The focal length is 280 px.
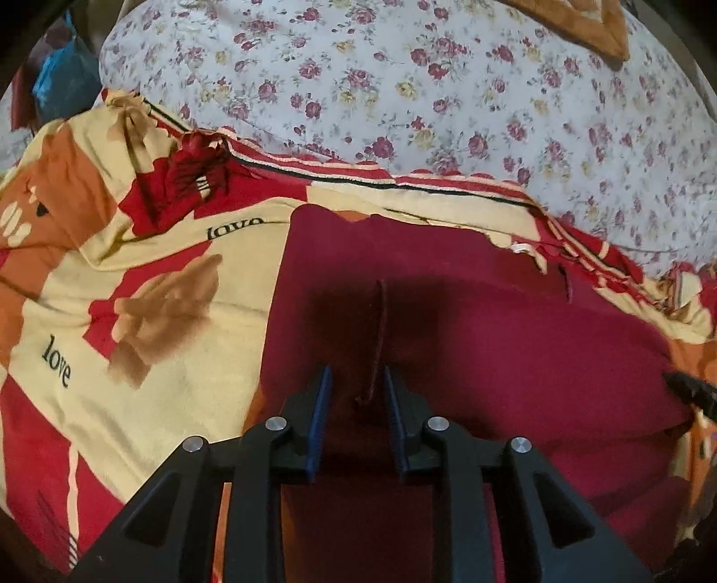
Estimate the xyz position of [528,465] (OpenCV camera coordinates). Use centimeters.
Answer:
(4.6, 4.4, 5.4)

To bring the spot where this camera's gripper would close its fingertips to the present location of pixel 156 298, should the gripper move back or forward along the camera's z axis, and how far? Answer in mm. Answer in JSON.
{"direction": "forward", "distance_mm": 33}

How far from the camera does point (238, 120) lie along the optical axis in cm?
26.3

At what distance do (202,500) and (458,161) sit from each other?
1.113ft

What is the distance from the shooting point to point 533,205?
27.0 cm

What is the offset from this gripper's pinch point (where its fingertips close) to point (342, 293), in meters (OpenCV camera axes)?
(-0.008, -0.038, 0.003)

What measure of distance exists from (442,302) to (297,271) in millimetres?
76

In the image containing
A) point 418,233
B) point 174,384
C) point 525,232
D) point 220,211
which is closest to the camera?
point 174,384

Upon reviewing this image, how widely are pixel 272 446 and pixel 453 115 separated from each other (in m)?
0.332

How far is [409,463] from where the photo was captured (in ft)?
0.214

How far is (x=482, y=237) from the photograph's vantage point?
0.231 metres

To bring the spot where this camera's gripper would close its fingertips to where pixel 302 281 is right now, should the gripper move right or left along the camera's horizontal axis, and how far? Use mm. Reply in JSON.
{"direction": "left", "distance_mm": 29}

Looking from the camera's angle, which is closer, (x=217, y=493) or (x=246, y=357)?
(x=217, y=493)

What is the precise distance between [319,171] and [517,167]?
0.762 feet

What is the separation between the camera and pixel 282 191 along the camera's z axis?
0.853ft

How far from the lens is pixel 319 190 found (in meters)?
0.267

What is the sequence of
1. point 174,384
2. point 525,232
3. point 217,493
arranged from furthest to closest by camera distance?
point 525,232 > point 174,384 > point 217,493

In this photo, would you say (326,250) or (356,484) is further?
(326,250)

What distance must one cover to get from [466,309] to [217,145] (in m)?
0.315

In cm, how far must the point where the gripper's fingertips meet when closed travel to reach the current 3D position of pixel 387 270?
5.5

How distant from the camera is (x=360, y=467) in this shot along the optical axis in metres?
0.104

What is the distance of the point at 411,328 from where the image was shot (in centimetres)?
12.7

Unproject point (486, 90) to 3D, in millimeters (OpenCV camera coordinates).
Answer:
(149, -244, 224)

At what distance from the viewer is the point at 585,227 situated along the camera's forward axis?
0.893ft

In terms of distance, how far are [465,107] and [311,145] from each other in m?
0.184

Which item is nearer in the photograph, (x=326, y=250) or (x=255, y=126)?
(x=326, y=250)

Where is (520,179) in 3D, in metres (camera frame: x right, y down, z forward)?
(0.194, -0.145, 0.265)
